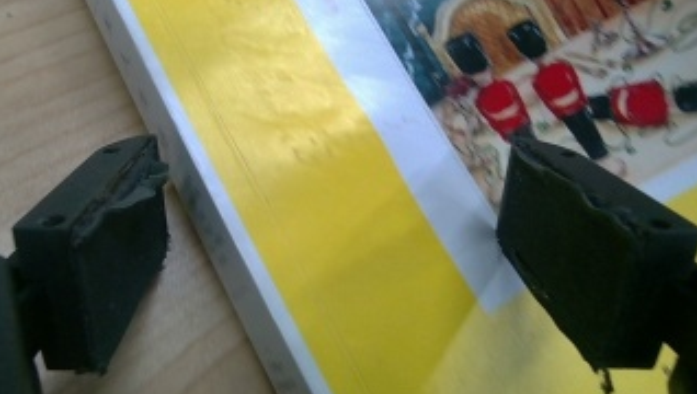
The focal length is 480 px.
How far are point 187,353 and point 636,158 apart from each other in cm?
12.3

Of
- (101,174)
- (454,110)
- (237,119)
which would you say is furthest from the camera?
(454,110)

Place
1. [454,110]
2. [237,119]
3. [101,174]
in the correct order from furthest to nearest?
[454,110], [237,119], [101,174]

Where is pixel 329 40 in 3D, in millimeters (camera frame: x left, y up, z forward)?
(4, 35, 106)

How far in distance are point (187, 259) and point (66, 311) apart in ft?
0.13

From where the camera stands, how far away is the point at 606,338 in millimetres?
75

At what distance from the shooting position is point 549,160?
0.285ft

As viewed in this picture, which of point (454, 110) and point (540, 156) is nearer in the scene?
point (540, 156)

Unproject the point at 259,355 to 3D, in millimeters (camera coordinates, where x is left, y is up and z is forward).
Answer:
(18, -32, 96)

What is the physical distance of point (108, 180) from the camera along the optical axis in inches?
2.70

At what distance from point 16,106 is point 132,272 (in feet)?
0.19

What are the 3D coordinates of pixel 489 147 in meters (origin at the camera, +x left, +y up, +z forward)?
(-0.032, 0.012, 0.113)

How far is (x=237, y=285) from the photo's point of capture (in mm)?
94

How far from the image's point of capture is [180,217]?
0.10m

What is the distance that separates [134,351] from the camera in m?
0.09

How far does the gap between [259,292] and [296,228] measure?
0.01m

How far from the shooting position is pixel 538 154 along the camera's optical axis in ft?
0.30

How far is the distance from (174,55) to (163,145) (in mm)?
18

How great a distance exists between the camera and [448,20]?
12.3 cm

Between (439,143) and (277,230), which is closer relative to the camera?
(277,230)

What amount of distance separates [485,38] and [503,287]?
0.215 feet

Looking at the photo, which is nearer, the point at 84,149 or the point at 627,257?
the point at 627,257

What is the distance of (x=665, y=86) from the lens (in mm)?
144
